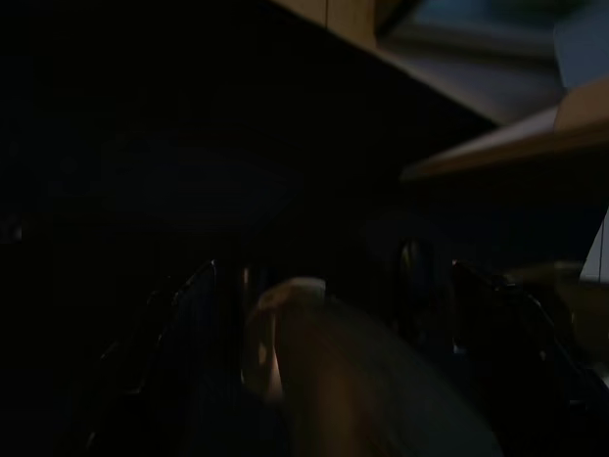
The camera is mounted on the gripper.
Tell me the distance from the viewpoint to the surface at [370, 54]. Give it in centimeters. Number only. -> 68.6
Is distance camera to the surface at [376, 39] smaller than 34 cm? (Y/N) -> N
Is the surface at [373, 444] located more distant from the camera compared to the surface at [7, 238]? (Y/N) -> N
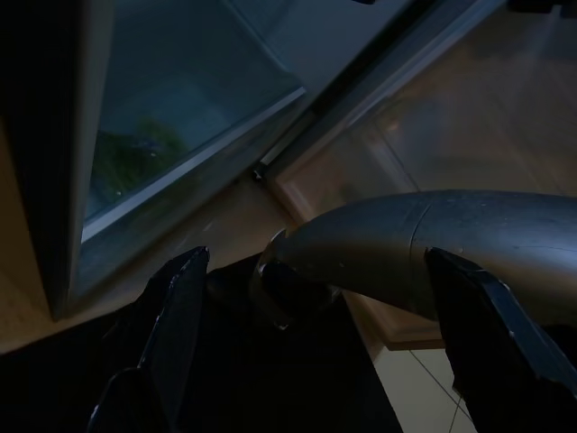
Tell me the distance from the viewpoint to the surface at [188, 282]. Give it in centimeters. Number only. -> 9.3
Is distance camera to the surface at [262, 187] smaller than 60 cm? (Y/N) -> N
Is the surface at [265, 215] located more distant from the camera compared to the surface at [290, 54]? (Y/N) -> Y
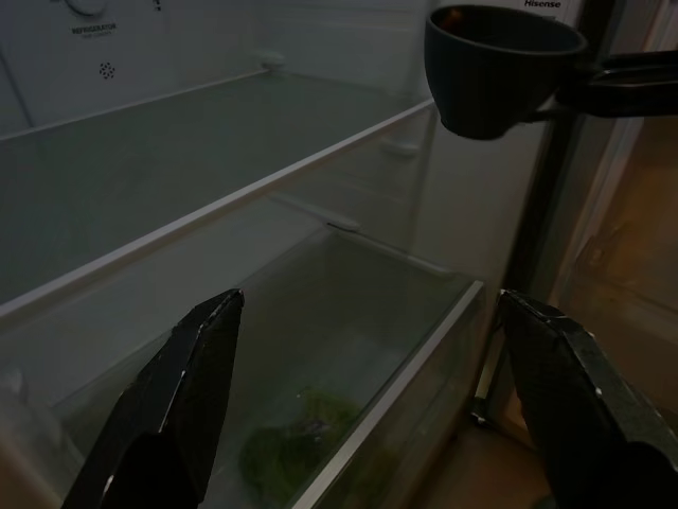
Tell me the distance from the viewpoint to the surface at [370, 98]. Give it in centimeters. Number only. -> 49.0
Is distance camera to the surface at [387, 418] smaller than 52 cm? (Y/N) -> Y
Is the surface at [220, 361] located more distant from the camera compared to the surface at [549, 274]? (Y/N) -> N
